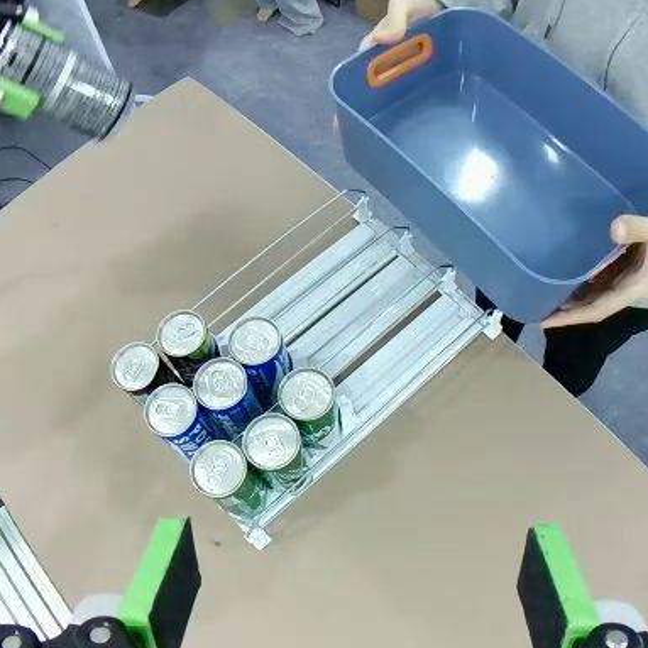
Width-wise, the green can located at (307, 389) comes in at 5.0 cm.
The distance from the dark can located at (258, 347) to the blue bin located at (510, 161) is 30.3 cm.
